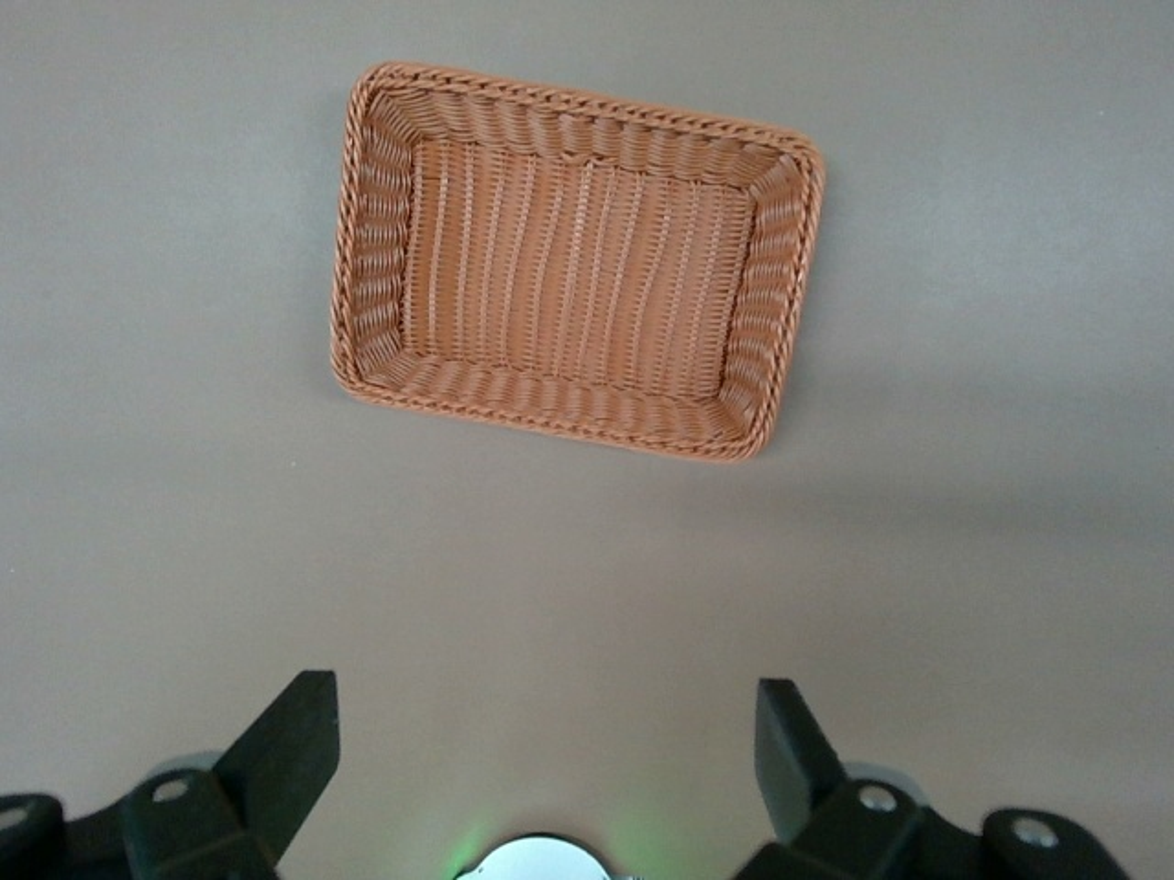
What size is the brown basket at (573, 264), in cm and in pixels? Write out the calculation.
Real size ≈ 34.4 cm
Opposite edges: (340, 223), (800, 303)
Apparent size = √((800 - 340)² + (303 - 223)²) = 467 px
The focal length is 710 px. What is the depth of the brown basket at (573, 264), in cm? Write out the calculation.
Depth = focal length · real size / apparent size = 710 · 34.4 / 467 = 52.3 cm
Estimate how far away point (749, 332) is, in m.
0.563
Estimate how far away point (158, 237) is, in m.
0.588
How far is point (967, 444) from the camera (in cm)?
60.8
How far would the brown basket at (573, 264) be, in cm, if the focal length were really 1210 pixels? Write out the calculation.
Depth = focal length · real size / apparent size = 1210 · 34.4 / 467 = 89.1 cm
